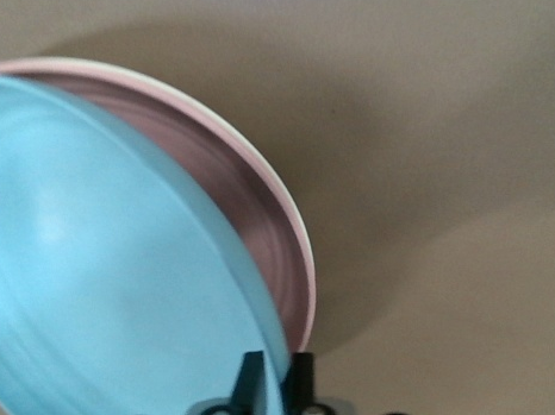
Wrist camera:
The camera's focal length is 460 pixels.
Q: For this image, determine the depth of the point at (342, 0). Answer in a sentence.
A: It's about 181mm away.
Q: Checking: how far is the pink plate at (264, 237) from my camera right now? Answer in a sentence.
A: It's 190mm away.
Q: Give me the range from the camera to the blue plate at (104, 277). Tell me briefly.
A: Somewhere near 189mm.
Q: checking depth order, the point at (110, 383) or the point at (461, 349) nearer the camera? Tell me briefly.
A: the point at (110, 383)
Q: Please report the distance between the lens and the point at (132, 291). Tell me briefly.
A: Maybe 188mm.
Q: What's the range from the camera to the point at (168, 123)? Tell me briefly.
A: Roughly 175mm from the viewpoint.
